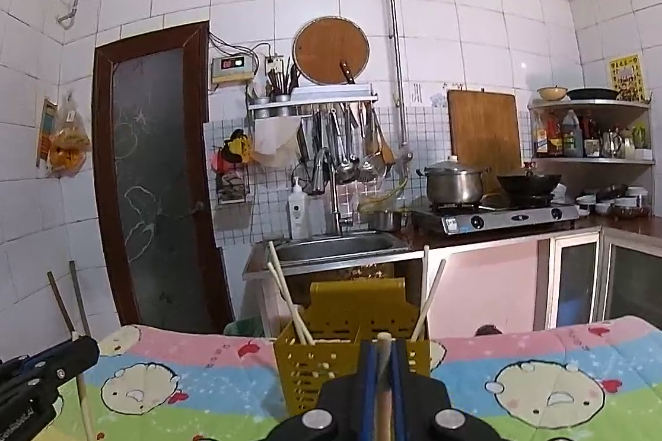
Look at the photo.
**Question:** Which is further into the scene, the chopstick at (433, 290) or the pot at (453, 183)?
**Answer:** The pot

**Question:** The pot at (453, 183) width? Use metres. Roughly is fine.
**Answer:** 0.23 m

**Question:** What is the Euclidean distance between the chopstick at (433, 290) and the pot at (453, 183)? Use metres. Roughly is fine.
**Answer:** 1.13 m

